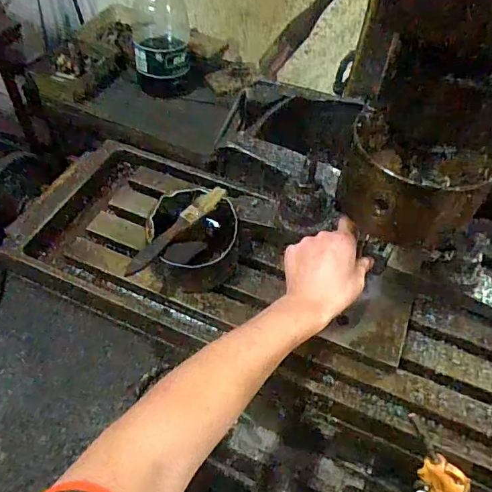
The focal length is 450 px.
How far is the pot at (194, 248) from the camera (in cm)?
52.8
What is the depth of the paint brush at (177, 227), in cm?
49.9
